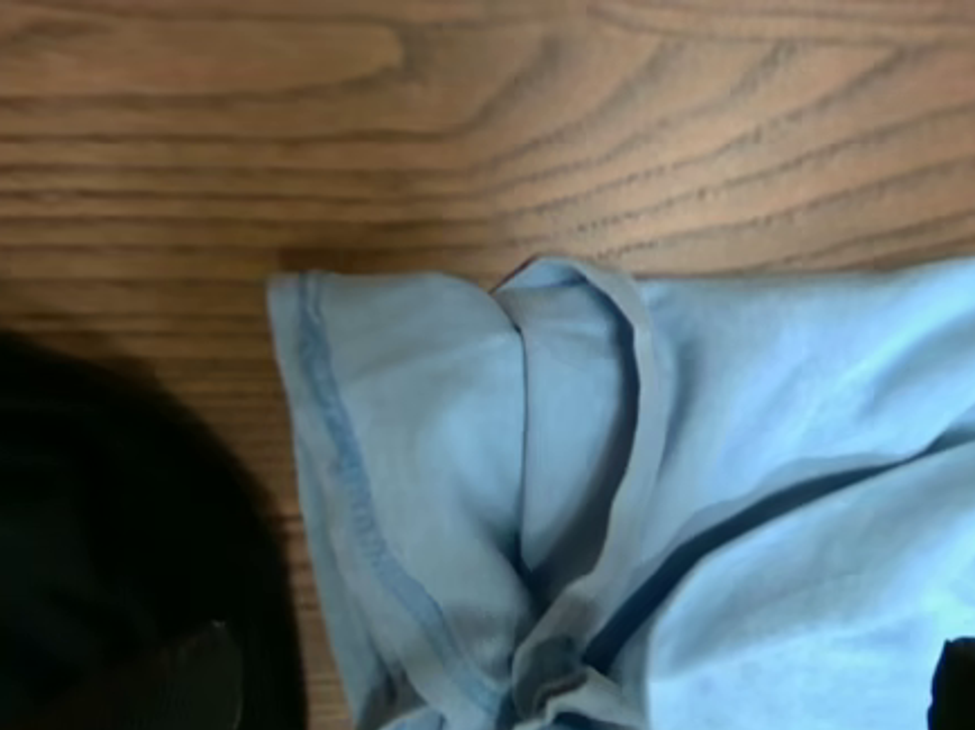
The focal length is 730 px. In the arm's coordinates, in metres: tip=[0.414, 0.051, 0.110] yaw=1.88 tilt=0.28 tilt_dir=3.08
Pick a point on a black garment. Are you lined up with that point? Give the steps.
Black garment: pixel (79, 576)
Spot straight below the gripper: (549, 476)
Gap right in the image ≈ -0.121 m
Gap up in the image ≈ -0.030 m
Image right, in the arm's axes = (cos(yaw), sin(yaw)) = (cos(1.88), sin(1.88)) = (-0.304, 0.953)
Image up, in the arm's axes = (-sin(yaw), cos(yaw)) = (-0.953, -0.304)
Move = gap right × image right + gap up × image up = -0.121 × (-0.304, 0.953) + (-0.030) × (-0.953, -0.304) = (0.065, -0.106) m
Target = tip + move = (0.414, 0.051) + (0.065, -0.106) = (0.479, -0.055) m
Length of the move = √(0.065² + (-0.106)²) = 0.124 m
Lined up (within 0.02 m)? 0.124 ≥ 0.02, so no
